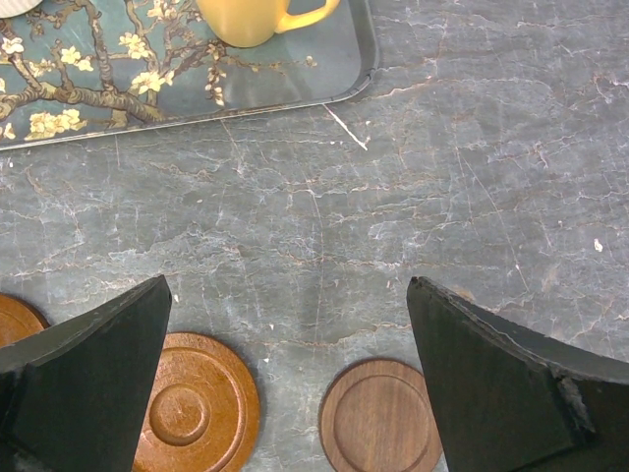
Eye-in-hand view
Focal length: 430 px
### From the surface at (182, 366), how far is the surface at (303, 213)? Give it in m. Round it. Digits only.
0.14

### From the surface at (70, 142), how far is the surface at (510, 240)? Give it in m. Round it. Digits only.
0.35

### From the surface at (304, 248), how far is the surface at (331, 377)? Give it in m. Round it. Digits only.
0.10

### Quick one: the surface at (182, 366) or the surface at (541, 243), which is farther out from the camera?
surface at (541, 243)

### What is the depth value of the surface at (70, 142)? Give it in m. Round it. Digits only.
0.32

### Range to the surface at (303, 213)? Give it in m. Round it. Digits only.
0.33

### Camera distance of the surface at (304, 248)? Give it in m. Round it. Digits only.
0.32

